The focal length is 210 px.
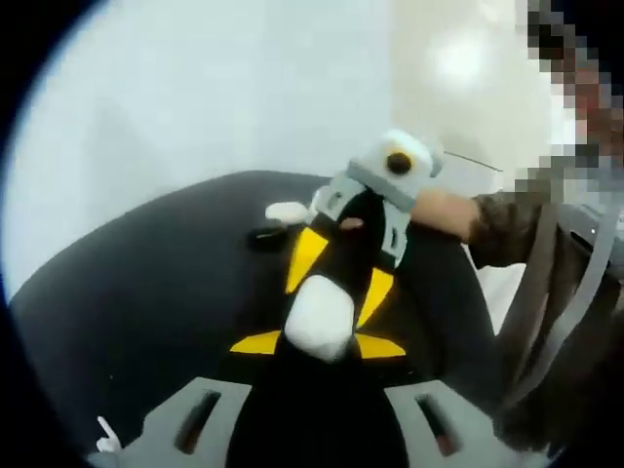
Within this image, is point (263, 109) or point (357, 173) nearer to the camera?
point (357, 173)

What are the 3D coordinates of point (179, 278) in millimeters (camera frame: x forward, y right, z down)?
(178, -144, 41)

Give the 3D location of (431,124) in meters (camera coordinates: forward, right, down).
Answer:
(0.484, 0.342, -0.347)

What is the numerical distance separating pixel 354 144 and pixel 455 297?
1.866 ft

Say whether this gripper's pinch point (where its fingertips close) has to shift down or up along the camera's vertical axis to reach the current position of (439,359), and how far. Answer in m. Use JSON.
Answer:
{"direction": "down", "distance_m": 0.039}

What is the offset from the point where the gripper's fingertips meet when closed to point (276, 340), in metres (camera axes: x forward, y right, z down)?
(-0.029, -0.019, 0.002)

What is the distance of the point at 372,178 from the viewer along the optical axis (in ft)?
0.63

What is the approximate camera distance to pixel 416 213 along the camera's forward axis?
302mm

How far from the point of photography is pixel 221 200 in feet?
1.32

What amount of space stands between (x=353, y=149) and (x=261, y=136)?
357 millimetres

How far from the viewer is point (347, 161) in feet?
2.11

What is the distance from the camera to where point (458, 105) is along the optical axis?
0.41 metres

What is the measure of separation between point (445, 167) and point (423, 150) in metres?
0.49

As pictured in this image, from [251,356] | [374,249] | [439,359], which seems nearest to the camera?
[251,356]

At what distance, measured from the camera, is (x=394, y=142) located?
0.528 feet

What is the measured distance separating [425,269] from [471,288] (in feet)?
0.21

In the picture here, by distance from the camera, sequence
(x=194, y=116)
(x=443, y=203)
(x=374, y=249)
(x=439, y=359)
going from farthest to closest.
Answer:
(x=194, y=116) > (x=443, y=203) > (x=374, y=249) > (x=439, y=359)

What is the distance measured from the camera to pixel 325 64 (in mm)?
501

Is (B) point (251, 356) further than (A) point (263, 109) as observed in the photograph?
No

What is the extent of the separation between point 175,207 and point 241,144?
1.443 feet

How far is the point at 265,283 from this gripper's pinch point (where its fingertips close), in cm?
7.9

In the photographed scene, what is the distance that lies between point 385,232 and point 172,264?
235mm

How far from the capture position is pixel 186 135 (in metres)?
0.46

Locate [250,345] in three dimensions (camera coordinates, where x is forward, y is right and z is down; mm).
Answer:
(88, -33, 52)

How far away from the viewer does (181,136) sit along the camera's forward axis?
17.78 inches

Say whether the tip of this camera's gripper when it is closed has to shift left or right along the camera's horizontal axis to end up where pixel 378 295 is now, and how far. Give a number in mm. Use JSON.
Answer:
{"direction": "right", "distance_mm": 49}

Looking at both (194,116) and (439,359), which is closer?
(439,359)
